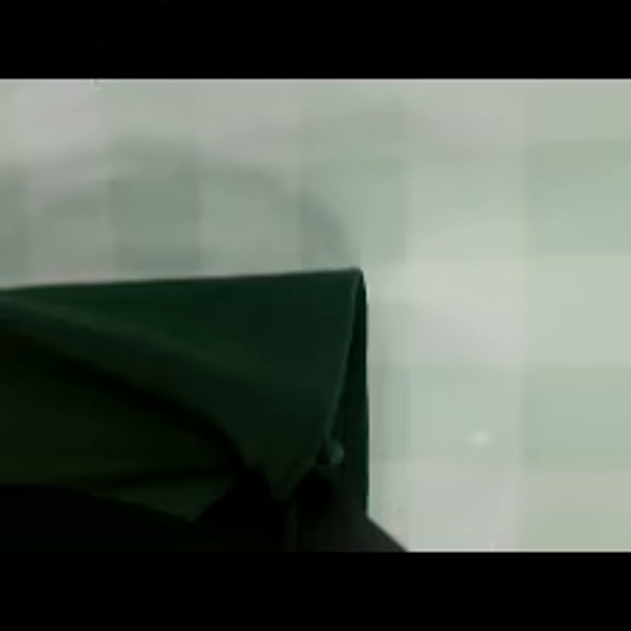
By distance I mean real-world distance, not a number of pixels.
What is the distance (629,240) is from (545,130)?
4.6 cm

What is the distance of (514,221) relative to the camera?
22.3 cm

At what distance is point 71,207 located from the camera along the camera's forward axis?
0.877 feet

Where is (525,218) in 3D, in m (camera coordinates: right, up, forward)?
(0.086, 0.046, 0.222)

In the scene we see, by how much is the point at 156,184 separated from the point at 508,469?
17.2 centimetres

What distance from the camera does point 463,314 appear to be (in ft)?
0.762

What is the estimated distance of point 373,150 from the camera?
23.2 cm

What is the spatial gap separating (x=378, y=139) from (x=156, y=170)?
0.285ft

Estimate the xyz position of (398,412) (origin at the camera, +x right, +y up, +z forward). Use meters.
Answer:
(0.047, -0.023, 0.244)

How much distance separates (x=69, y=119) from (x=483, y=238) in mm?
168

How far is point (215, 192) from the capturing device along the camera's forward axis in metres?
0.249

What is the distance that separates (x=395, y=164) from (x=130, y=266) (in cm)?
11.2

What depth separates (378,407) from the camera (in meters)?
0.247

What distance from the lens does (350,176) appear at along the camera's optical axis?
23.5 centimetres

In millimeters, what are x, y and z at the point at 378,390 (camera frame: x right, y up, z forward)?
(40, -15, 246)

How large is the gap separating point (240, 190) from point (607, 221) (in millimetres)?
129

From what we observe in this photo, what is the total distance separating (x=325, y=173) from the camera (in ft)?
0.780

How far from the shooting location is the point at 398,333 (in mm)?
239
